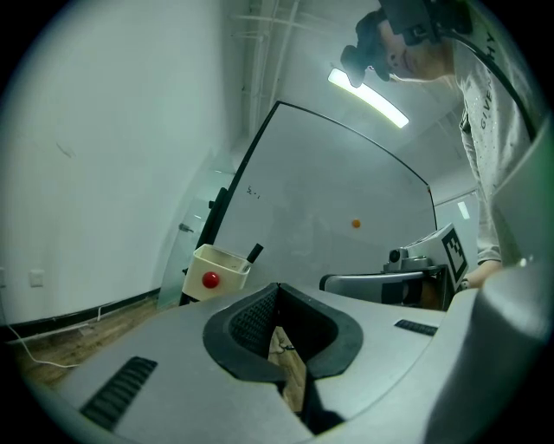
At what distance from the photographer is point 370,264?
0.421m

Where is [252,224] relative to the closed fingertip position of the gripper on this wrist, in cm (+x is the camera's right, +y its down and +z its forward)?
(-8.4, -4.6, 27.4)

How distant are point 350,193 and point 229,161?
2.685m

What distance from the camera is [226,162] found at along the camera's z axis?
7.972 feet

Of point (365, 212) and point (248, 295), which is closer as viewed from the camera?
point (248, 295)

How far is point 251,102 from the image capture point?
74.66 inches

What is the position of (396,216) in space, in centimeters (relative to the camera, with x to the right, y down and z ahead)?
(58.0, -2.6, 50.8)

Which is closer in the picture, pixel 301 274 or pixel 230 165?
pixel 301 274

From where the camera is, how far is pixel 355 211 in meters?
0.462

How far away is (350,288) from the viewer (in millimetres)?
100

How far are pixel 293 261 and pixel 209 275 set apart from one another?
0.775 feet

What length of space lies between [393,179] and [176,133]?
6.473 feet

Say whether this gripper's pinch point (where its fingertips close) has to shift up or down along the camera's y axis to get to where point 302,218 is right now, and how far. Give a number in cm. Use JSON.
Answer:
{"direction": "up", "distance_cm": 6.5}

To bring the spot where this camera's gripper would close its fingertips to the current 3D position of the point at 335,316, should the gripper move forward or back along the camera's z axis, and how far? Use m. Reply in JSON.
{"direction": "back", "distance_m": 0.054}

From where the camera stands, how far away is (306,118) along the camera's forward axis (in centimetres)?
55.3

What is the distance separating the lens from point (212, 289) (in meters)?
0.228

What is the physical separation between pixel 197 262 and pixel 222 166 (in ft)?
8.501

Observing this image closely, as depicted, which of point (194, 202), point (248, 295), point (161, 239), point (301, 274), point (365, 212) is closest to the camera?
point (248, 295)

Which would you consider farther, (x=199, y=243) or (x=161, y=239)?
(x=161, y=239)

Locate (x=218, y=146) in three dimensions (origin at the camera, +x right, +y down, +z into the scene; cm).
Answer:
(-104.3, -132.8, 199.6)

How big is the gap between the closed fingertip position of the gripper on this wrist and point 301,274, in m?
0.290

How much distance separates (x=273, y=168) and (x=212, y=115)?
77.59 inches

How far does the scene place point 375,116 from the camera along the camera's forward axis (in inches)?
68.47

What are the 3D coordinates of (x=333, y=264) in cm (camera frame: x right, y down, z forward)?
(18.2, 13.9, 39.7)

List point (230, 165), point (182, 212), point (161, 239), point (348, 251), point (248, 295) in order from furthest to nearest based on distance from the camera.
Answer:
point (230, 165)
point (182, 212)
point (161, 239)
point (348, 251)
point (248, 295)

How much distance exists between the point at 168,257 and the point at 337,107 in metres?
3.824

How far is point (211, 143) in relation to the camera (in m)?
1.777
